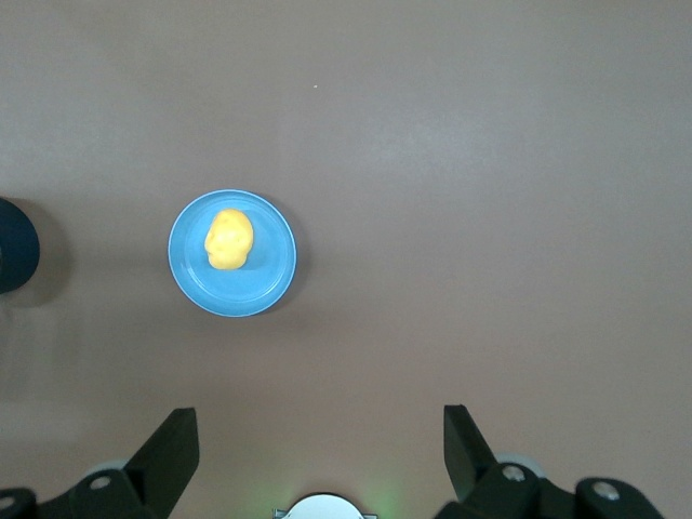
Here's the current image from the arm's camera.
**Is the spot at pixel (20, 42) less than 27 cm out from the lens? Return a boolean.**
False

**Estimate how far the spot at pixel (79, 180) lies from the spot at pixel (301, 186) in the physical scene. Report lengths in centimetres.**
34.9 cm

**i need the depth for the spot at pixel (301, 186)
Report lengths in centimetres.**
64.4 cm

